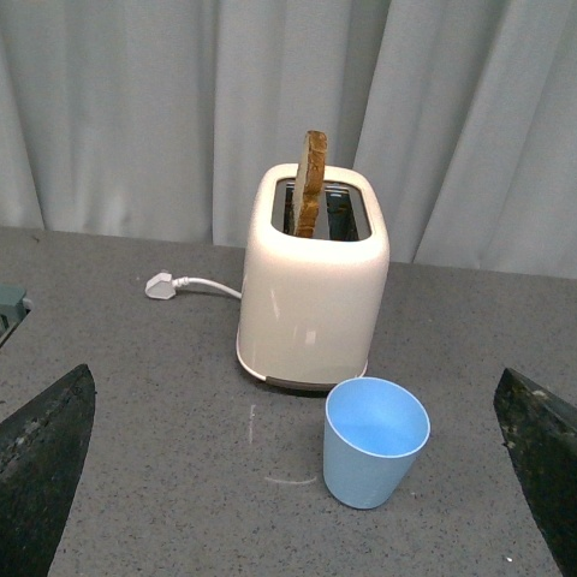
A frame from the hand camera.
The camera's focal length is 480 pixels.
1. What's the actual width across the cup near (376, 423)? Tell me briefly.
The cup near (376, 423): about 7.3 centimetres.
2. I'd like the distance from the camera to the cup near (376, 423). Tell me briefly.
About 41.0 centimetres from the camera.
